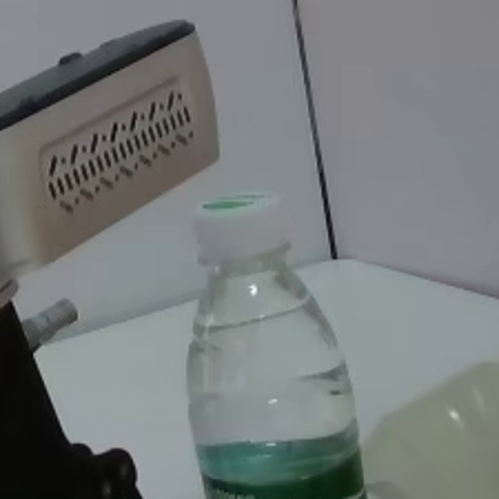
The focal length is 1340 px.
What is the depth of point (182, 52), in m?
0.41
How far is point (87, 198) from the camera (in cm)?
38.7
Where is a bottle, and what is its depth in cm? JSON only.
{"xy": [269, 380], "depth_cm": 46.7}
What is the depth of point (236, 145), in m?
1.01
